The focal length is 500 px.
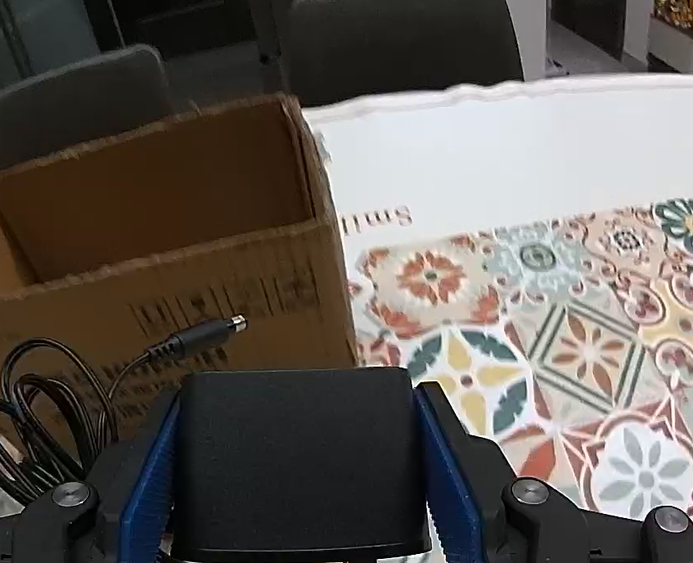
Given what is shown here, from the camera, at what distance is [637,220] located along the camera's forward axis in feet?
1.32

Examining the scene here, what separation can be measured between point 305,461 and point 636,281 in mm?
352

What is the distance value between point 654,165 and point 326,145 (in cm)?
36.9

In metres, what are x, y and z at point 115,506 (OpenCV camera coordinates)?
(-0.037, 0.038, 0.071)

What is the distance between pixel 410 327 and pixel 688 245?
0.27 meters

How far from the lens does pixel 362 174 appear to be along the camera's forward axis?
0.50 metres

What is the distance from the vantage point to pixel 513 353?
0.32 meters

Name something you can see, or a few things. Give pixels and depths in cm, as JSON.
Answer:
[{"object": "black power adapter", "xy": [299, 464], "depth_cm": 9.3}]

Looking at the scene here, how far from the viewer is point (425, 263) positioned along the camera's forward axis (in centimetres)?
39.4

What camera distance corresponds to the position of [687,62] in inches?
72.17

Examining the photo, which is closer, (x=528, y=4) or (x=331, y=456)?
(x=331, y=456)

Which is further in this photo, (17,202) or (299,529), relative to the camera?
(17,202)

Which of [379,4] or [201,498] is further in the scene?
[379,4]

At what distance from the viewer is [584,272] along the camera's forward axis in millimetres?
365

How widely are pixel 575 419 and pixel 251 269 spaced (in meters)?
0.22

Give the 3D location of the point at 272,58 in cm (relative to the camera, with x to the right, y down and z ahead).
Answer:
(-24.1, -76.2, 159.3)

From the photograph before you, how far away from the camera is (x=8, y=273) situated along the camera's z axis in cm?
30.3

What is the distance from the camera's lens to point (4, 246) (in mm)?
303
